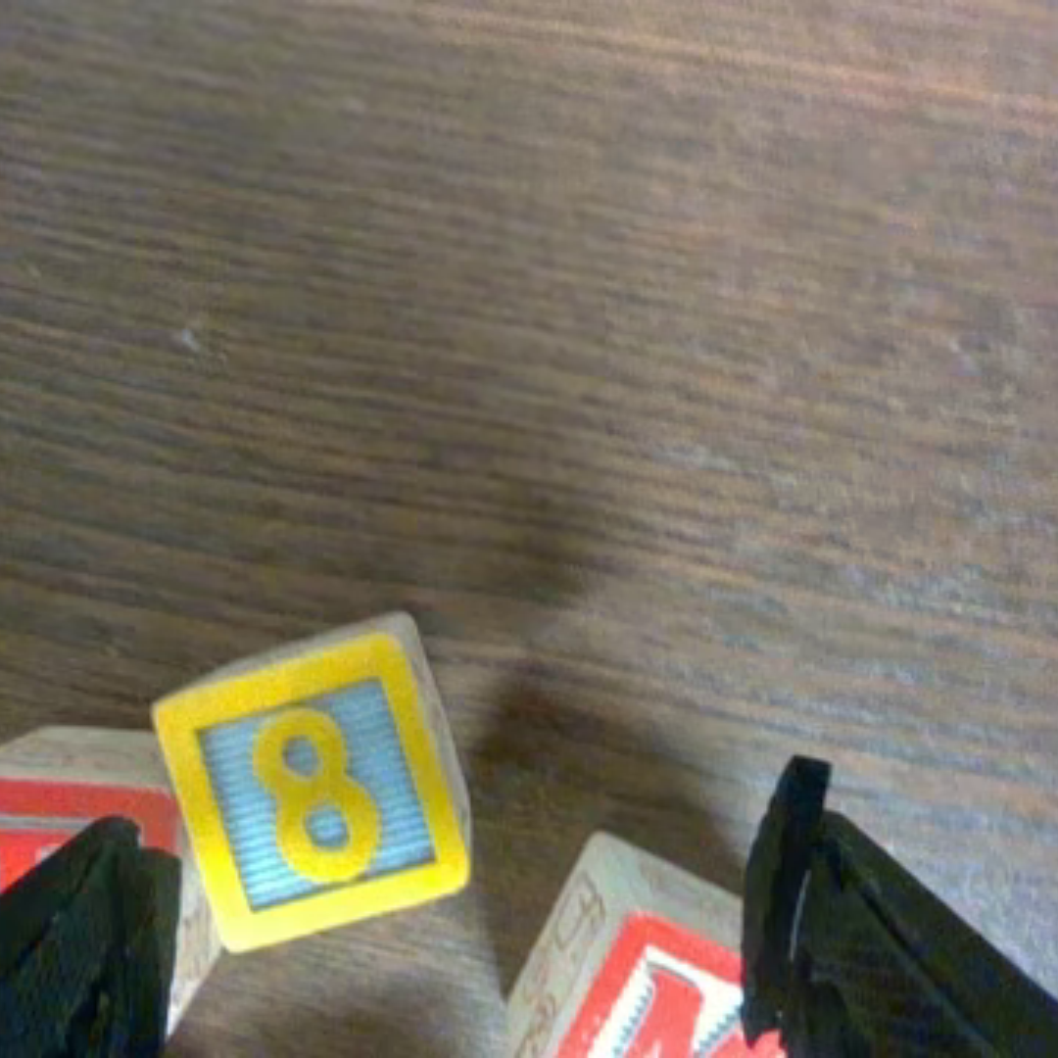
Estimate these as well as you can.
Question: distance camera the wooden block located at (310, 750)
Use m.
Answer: 0.108

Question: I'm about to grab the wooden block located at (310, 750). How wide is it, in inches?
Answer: 1.2

